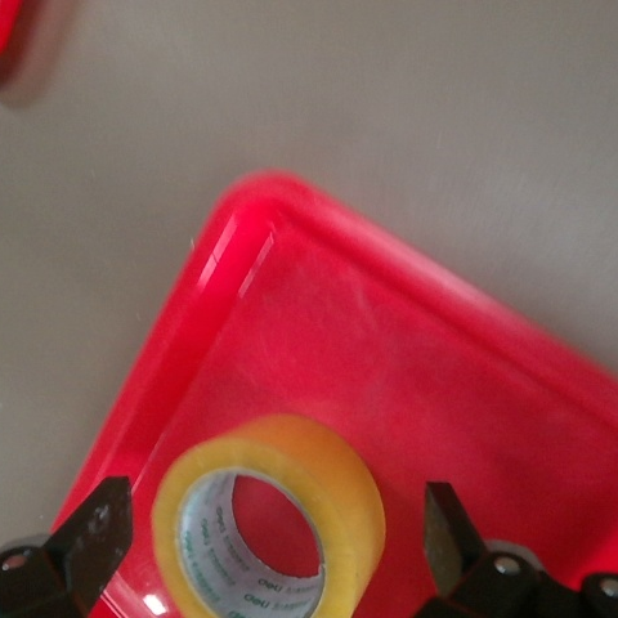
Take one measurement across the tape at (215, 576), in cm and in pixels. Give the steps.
True size ≈ 12.0 cm
Edge pixels: (152, 516), (384, 516)
Size in the image = 384 - 152 = 232 px
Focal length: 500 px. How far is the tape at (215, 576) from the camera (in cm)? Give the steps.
Distance from the camera = focal length × true size / size in the image = 500 × 12.0 / 232 = 25.9 cm
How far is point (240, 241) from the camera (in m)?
0.27
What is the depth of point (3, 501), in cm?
37.9
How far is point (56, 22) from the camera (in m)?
0.34
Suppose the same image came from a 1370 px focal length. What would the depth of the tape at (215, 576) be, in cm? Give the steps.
Distance from the camera = focal length × true size / size in the image = 1370 × 12.0 / 232 = 70.9 cm
